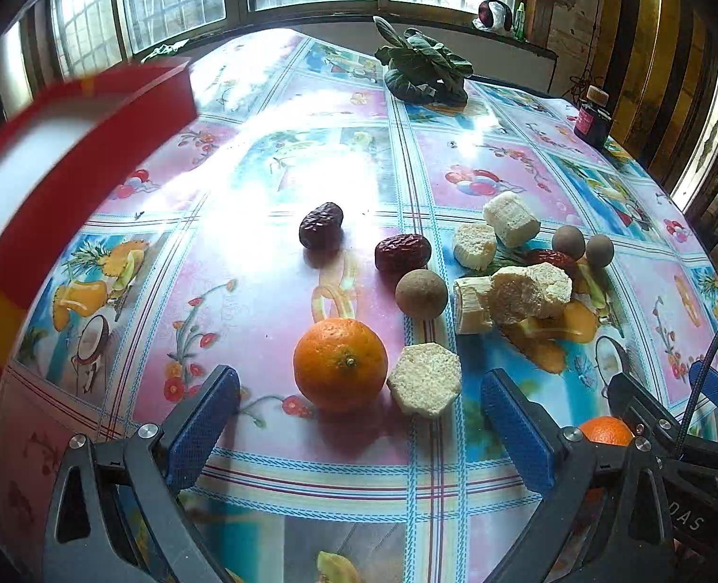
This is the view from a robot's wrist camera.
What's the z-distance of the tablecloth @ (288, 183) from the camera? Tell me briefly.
The tablecloth @ (288, 183) lies at roughly 19.2 cm from the camera.

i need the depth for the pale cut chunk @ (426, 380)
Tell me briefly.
The range from the camera to the pale cut chunk @ (426, 380) is 9.7 cm.

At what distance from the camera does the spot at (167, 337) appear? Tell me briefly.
The distance between the lens and the spot at (167, 337) is 12.3 cm.

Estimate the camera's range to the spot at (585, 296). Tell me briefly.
Looking through the camera, the spot at (585, 296) is about 13.8 cm away.

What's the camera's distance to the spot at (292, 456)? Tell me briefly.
The depth of the spot at (292, 456) is 9.5 cm.

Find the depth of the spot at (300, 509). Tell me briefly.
Looking through the camera, the spot at (300, 509) is about 8.3 cm away.

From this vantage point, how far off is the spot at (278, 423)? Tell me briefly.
Measured from the camera, the spot at (278, 423) is 10.3 cm away.

